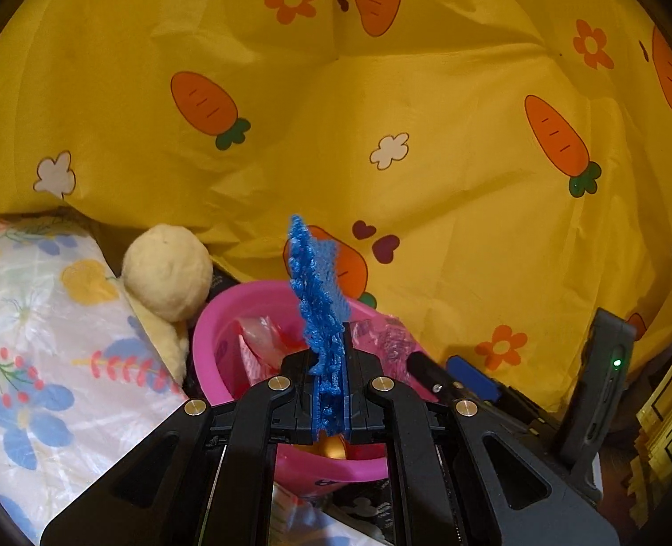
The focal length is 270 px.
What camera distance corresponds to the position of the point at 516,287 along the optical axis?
0.334 metres

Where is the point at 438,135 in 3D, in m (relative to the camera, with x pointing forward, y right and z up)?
(0.339, 0.151, 0.200)

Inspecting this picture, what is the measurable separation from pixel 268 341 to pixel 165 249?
0.187m

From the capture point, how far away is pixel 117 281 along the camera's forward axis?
0.817 ft

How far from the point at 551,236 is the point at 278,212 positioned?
460 mm

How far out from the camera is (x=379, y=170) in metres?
0.381

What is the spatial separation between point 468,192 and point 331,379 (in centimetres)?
35.2

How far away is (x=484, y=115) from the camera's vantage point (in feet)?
0.981

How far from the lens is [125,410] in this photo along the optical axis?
0.483 ft

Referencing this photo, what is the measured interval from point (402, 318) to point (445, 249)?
5.26 inches

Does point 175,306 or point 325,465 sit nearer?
point 325,465

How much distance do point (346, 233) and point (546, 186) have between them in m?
0.320

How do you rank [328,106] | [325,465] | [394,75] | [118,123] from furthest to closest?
[328,106], [394,75], [118,123], [325,465]

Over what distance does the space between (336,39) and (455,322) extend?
51.6 centimetres

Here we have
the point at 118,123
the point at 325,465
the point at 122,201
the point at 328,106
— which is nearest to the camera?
the point at 325,465

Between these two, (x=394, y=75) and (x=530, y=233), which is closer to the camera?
(x=530, y=233)

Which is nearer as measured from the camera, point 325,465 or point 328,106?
point 325,465

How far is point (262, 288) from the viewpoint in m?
0.285

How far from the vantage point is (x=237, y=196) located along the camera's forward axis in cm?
46.6

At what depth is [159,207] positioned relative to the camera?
0.360m

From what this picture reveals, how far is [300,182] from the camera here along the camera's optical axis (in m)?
0.452

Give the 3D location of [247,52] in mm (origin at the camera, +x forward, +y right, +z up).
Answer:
(294, -135, 338)

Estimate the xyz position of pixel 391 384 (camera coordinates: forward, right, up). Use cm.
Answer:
(7.8, 1.7, -3.5)
